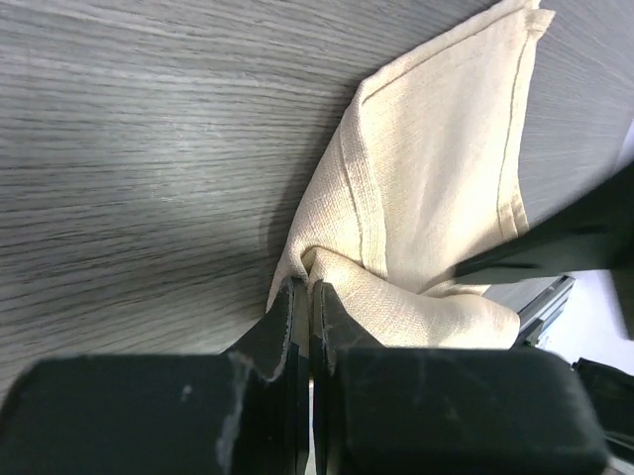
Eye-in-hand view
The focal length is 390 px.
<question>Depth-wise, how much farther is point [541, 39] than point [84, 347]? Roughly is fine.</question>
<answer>Roughly 15 cm.</answer>
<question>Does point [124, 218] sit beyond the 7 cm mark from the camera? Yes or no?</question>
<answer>Yes.</answer>
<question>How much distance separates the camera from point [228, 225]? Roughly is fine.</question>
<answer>Roughly 13 cm.</answer>
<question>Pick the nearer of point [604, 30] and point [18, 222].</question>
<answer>Point [18, 222].</answer>
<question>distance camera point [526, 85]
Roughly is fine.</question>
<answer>Roughly 25 cm.</answer>
